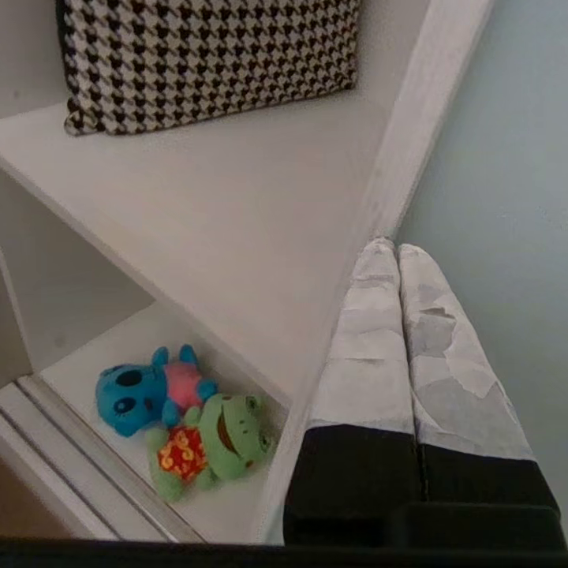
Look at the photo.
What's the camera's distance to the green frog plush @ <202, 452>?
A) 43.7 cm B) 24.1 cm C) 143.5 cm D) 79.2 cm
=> D
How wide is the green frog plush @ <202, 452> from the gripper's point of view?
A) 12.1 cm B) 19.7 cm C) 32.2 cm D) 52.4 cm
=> A
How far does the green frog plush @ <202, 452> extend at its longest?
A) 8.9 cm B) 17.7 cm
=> B
